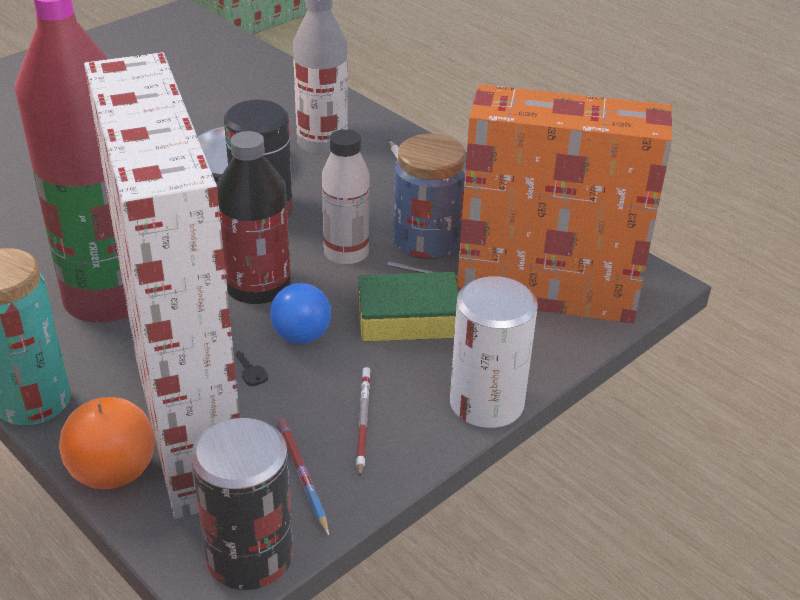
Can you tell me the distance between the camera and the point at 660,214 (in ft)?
8.379

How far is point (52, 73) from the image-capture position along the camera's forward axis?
88.8 centimetres

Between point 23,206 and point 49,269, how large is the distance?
0.124 m

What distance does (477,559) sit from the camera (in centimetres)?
177.1

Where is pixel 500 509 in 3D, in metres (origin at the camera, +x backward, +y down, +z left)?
(-1.853, 0.357, -0.171)

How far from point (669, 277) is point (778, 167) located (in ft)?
5.819

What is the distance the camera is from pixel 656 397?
2075 millimetres

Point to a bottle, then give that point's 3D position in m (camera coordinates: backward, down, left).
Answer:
[345, 200], at (-1.071, -0.098, 0.054)

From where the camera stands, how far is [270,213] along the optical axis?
3.307 ft

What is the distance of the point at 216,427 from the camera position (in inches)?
30.27

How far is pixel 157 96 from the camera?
2.526 ft

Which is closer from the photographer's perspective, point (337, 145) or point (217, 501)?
point (217, 501)

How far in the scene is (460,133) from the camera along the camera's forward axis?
9.255 ft

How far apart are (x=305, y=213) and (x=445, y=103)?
1.820 meters

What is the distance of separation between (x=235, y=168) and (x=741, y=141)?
2123 mm

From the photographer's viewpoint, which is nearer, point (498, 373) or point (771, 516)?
point (498, 373)

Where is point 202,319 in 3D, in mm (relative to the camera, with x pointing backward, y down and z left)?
(-745, 13, 135)

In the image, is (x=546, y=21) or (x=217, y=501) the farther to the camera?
(x=546, y=21)
